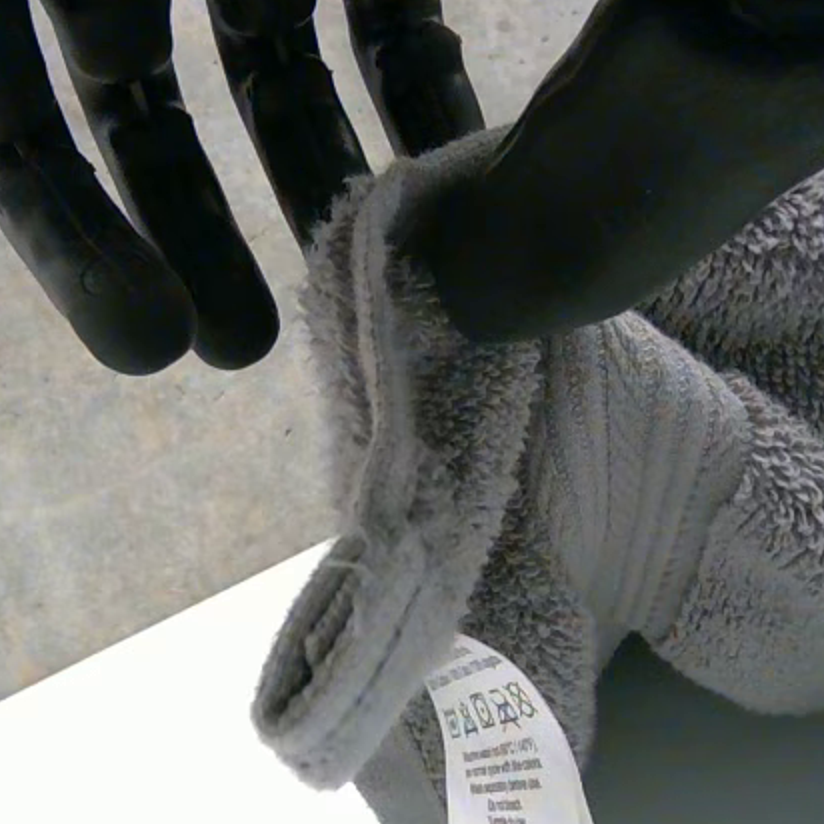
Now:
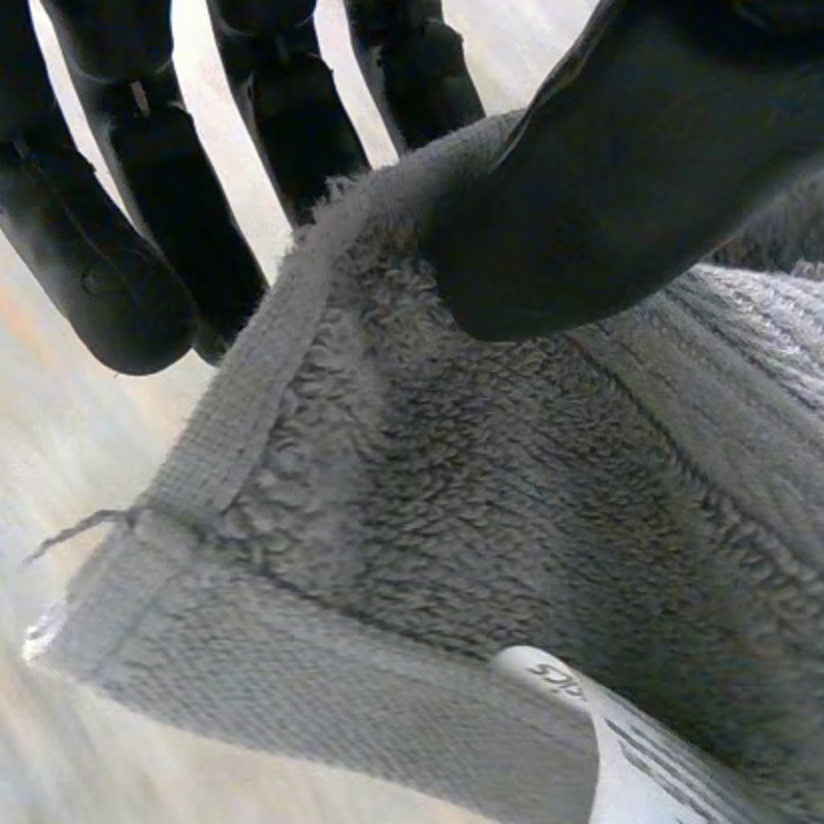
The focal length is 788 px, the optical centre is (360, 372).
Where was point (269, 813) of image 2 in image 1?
[11, 420]
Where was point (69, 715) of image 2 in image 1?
out of view
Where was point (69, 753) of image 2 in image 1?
out of view
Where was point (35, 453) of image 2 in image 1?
out of view
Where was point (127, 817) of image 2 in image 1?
out of view
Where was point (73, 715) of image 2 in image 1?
out of view
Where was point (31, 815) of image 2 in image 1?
out of view
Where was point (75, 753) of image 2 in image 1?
out of view
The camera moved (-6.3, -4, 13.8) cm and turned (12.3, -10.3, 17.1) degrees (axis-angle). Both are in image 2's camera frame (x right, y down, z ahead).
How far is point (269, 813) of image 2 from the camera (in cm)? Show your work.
Same point in image 1: (11, 420)
Lens distortion: small
With the camera's turn undone = (11, 420) rotated by (-12.3, 10.3, -17.1) degrees = (209, 665)
Shift in y = 665 - 813 = -148 px
Pixels from centre = 665 - 372 = 293 px
Depth = (focal length * move down - pixels from centre * move ahead) / shift = (788 * (-4) - 293 * 13.8) / (-148) = (-3152 - 4043.4) / (-148) = -7195.4 / (-148) = 48.6 cm
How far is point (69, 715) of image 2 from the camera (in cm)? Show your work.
Same point in image 1: out of view, so can't triangulate
Depth by eye ~ 47.5 cm
